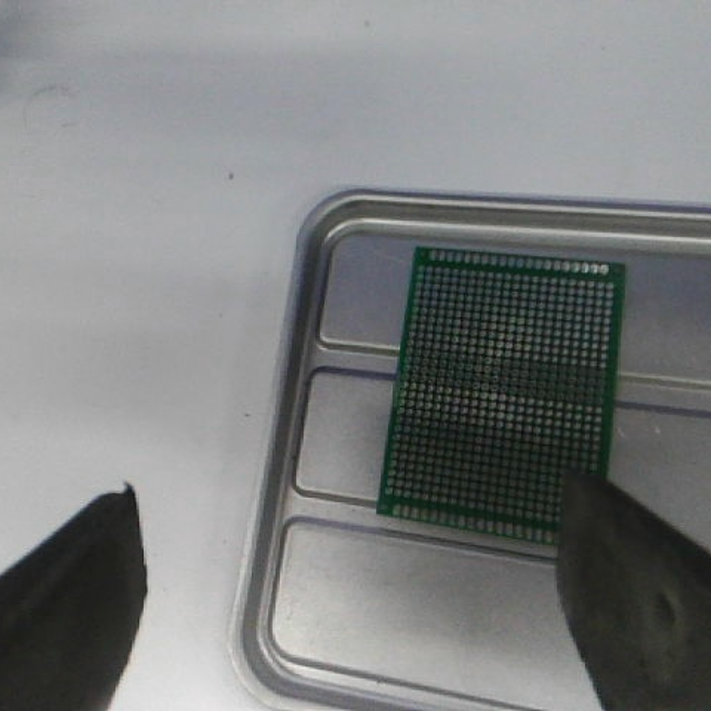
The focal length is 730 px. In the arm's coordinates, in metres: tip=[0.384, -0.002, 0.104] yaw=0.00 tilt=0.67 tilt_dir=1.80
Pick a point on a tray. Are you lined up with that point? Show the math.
Tray: pixel (368, 611)
Going straight down, the gripper lands at: (414, 545)
Gap right in the image ≈ -0.014 m
Gap up in the image ≈ -0.017 m
Image right, in the arm's axes = (cos(yaw), sin(yaw)) = (cos(0.00), sin(0.00)) = (1.000, 0.000)
Image up, in the arm's axes = (-sin(yaw), cos(yaw)) = (0.000, 1.000)
Move = gap right × image right + gap up × image up = -0.014 × (1.000, 0.000) + (-0.017) × (0.000, 1.000) = (-0.014, -0.017) m
Target = tip + move = (0.384, -0.002) + (-0.014, -0.017) = (0.370, -0.019) m
Distance to move = √((-0.014)² + (-0.017)²) = 0.022 m
Lined up (within 0.02 m)? 0.022 ≥ 0.02, so no
